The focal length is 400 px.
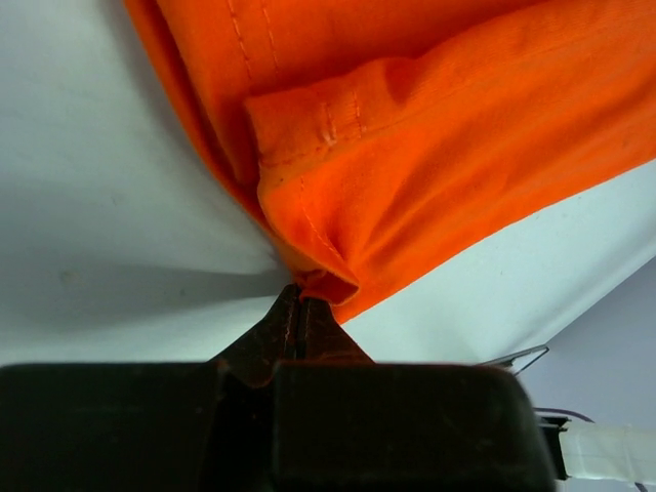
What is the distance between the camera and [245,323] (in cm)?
15.6

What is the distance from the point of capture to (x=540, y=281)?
0.358 m

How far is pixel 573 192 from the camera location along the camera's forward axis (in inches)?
8.21

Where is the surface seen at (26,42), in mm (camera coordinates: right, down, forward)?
(-46, -32, 62)

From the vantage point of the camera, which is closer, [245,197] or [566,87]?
[245,197]

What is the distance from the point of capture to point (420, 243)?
0.532 ft

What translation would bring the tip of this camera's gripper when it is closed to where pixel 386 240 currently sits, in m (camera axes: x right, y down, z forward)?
(0.031, -0.020, 0.003)

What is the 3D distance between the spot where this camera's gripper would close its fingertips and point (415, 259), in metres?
0.051

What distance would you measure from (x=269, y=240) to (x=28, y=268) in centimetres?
6.2

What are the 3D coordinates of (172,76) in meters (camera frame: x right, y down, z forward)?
(-0.028, -0.033, 0.075)

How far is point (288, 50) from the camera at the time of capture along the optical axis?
0.086 meters

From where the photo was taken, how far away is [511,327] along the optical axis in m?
0.451

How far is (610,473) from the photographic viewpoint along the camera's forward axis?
466 millimetres

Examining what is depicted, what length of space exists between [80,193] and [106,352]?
6.4cm

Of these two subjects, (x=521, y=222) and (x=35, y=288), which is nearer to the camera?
(x=35, y=288)

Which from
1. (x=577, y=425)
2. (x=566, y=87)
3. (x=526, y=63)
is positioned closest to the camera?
(x=526, y=63)

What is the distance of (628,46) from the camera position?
146 millimetres

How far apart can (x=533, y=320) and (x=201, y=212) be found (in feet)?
1.619

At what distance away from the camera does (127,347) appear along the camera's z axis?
0.130 meters

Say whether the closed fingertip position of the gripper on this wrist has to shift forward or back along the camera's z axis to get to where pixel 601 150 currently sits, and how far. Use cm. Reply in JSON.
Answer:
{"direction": "forward", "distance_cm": 4.2}

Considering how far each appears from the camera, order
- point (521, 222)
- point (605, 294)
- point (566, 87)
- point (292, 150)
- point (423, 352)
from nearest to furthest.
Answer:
1. point (292, 150)
2. point (566, 87)
3. point (521, 222)
4. point (423, 352)
5. point (605, 294)

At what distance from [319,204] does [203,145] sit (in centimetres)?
4.2

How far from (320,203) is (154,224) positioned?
1.83 inches

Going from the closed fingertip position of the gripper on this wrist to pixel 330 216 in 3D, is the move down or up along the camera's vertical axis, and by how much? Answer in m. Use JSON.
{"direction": "up", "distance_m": 0.027}

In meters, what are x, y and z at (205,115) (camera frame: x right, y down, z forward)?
(-0.024, -0.029, 0.085)

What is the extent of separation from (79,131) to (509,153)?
14.6 centimetres
